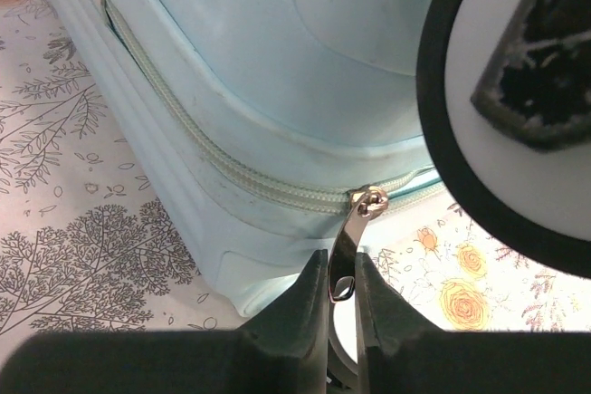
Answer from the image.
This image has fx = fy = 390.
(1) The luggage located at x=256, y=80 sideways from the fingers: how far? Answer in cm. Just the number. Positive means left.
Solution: +2.0
